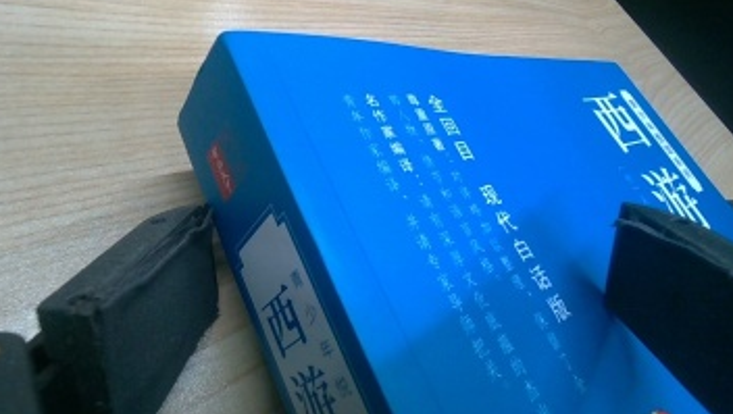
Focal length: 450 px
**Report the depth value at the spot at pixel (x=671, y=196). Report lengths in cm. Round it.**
14 cm or so.

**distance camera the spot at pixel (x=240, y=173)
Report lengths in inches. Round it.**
It's roughly 3 in from the lens.

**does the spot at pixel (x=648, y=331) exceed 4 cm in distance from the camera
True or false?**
True.

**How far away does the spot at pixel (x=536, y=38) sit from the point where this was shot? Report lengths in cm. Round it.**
28 cm, roughly.

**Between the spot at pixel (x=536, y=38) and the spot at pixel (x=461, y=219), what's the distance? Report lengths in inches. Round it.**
The distance is about 9 in.

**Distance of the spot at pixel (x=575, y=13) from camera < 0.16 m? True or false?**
False.

